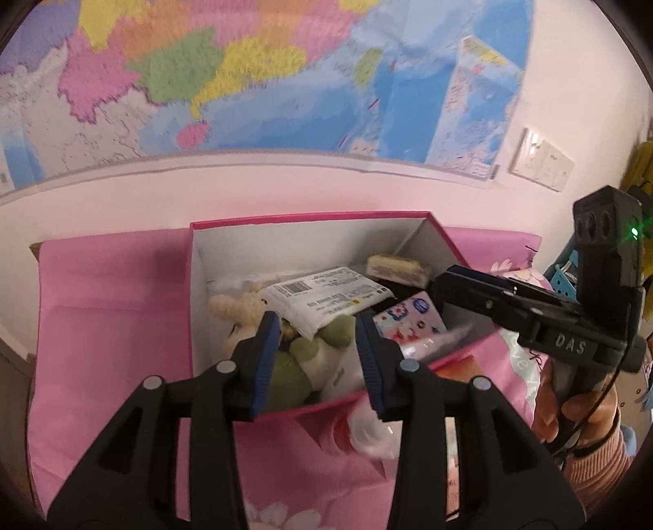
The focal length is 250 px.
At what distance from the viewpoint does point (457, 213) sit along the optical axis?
0.357 m

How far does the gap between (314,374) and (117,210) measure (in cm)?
30.5

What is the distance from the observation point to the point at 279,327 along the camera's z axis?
11.2 cm

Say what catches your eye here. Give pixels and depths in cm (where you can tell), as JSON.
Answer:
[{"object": "green plush", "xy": [294, 367], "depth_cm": 18.9}, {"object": "cream plush toy", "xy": [238, 308]}, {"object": "white packet", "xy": [326, 299], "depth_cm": 23.2}, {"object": "pink-rimmed box", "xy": [310, 218], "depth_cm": 25.2}]

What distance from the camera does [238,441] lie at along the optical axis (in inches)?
6.94

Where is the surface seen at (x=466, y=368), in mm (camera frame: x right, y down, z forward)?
(152, 114, 202)

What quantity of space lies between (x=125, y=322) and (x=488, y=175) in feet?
1.796

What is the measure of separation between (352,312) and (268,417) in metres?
0.122

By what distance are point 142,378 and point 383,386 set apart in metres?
0.256

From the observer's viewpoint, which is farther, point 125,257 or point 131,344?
point 125,257

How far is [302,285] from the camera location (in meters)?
0.256

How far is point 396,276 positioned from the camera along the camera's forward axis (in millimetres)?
279

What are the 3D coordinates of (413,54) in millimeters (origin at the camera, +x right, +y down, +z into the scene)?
(99, -207, 180)

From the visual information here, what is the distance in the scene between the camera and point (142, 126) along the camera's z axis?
187 millimetres

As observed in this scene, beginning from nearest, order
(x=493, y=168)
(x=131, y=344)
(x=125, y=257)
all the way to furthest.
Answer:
(x=131, y=344) → (x=125, y=257) → (x=493, y=168)

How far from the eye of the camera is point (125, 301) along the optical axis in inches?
9.98

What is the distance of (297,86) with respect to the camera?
0.650 feet

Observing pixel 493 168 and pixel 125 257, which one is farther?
pixel 493 168
